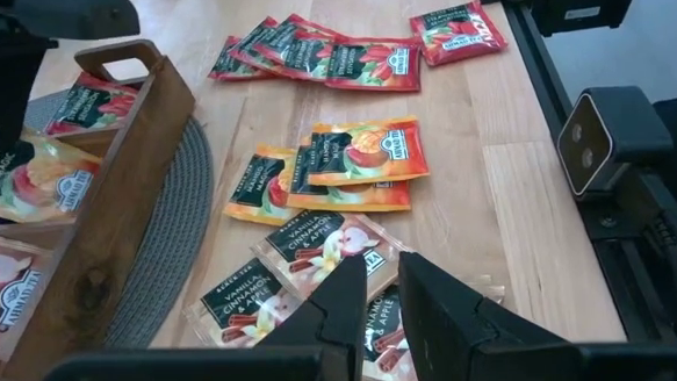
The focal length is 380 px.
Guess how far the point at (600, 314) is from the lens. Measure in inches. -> ~6.9 in
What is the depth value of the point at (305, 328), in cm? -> ~6.3 cm
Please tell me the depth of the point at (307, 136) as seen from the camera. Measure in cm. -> ~28.8 cm
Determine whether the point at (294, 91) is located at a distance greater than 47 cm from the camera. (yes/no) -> no
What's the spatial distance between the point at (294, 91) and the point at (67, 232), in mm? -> ~195 mm
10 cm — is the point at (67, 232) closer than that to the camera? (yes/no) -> no
